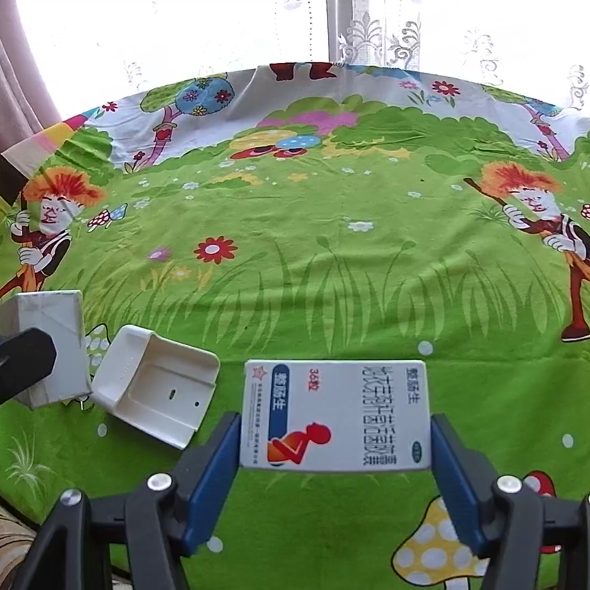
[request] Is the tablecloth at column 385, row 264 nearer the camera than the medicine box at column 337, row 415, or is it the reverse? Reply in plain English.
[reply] Weighing the tablecloth at column 385, row 264 against the medicine box at column 337, row 415 for camera distance, the nearer is the medicine box.
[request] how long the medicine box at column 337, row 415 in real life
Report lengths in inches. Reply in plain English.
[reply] A ruler laid along the medicine box at column 337, row 415 would read about 2.6 inches.
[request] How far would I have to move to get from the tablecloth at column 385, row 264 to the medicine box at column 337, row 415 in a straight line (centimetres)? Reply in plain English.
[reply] The real-world distance between the tablecloth at column 385, row 264 and the medicine box at column 337, row 415 is approximately 16.6 centimetres.
